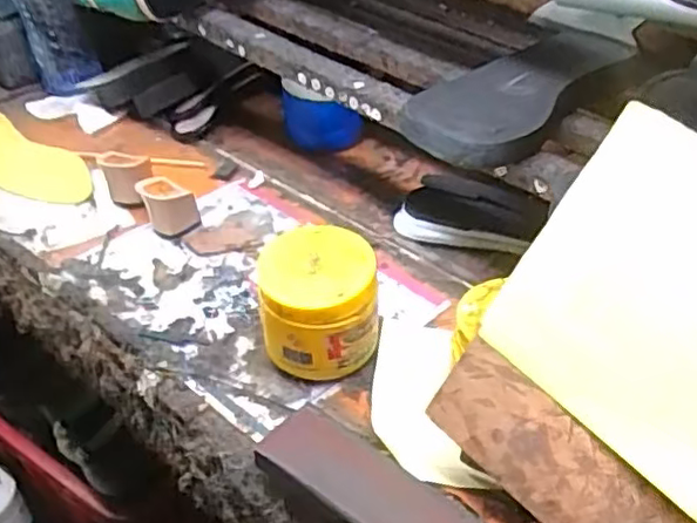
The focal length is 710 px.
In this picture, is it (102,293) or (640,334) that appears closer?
(640,334)

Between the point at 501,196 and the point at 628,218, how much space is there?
0.332 meters

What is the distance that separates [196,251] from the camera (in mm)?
710

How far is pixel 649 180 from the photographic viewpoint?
1.339 ft

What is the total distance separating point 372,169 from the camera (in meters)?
0.843

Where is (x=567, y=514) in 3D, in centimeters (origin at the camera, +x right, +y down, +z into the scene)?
(13.6, 15.7, 42.5)

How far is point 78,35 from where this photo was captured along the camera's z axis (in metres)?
0.892

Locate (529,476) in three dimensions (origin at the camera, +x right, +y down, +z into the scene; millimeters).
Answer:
(116, 138, 442)

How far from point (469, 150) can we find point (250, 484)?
29.7cm

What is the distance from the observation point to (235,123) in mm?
902

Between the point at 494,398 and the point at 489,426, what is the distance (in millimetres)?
20

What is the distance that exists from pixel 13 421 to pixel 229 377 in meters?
0.489

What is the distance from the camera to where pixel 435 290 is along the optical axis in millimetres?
672

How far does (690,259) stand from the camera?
15.81 inches

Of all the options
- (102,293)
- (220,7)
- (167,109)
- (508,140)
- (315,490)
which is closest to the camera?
(315,490)

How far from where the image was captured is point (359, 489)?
47.9 centimetres

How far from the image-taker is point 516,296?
45.9 centimetres

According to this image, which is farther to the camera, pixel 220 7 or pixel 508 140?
pixel 220 7

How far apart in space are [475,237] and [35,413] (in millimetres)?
604

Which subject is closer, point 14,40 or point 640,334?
point 640,334

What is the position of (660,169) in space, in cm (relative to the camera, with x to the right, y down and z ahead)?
(18.1, -5.4, 40.5)

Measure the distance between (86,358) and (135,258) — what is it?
0.103m

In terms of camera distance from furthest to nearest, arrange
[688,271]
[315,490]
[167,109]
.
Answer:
[167,109] → [315,490] → [688,271]
